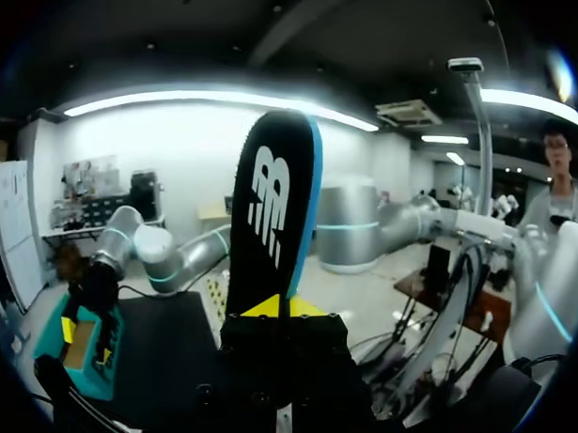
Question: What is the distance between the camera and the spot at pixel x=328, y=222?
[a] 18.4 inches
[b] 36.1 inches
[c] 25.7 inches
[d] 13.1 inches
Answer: [d]

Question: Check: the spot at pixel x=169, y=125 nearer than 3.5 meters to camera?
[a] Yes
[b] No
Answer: [a]

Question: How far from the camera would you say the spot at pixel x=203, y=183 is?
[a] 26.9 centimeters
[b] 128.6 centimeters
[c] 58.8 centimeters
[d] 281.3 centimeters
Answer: [d]

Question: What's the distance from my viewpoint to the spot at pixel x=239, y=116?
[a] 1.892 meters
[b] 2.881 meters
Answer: [b]

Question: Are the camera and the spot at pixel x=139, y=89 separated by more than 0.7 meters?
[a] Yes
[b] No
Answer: [a]

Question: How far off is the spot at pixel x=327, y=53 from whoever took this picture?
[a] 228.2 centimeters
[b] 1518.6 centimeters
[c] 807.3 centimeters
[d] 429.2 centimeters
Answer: [a]

